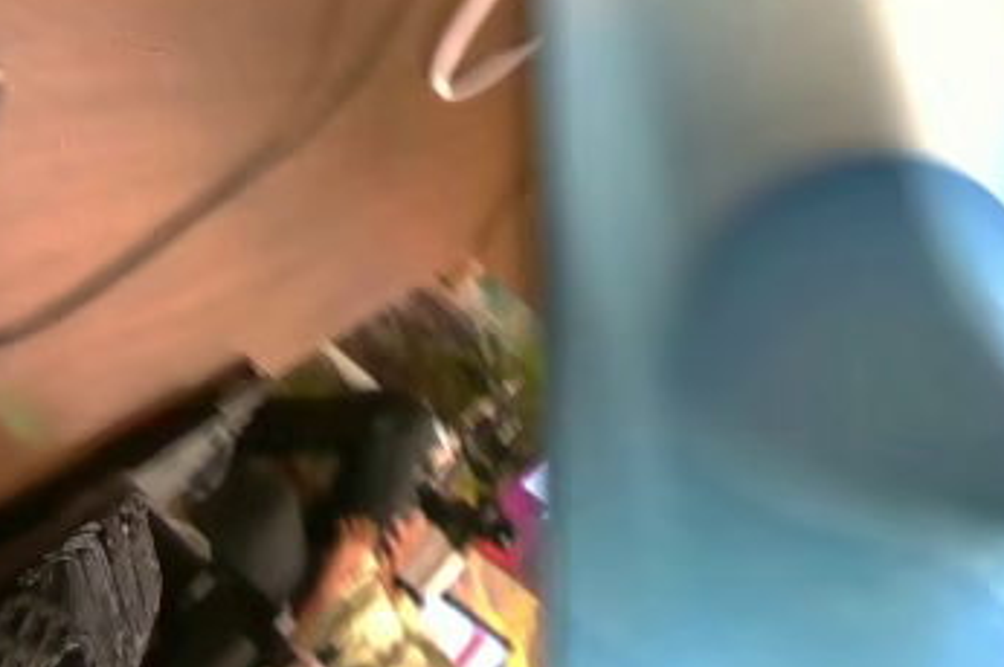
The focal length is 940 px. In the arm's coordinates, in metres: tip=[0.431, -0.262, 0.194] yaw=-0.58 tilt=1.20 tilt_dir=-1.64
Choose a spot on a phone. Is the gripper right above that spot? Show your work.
Phone: pixel (880, 79)
Where the gripper would land: (561, 500)
Gap right in the image ≈ 0.054 m
Gap up in the image ≈ 0.008 m
Image right, in the arm's axes = (cos(yaw), sin(yaw)) = (cos(-0.58), sin(-0.58)) = (0.836, -0.548)
Image up, in the arm's axes = (-sin(yaw), cos(yaw)) = (0.548, 0.836)
Move = gap right * image right + gap up * image up = 0.054 * (0.836, -0.548) + 0.008 * (0.548, 0.836) = (0.050, -0.023) m
Goal = tip + move = (0.431, -0.262) + (0.050, -0.023) = (0.481, -0.285) m
Distance to move = sqrt(0.050^2 + (-0.023)^2) = 0.055 m
Lined up (within 0.02 m)? 0.055 >= 0.02, so no
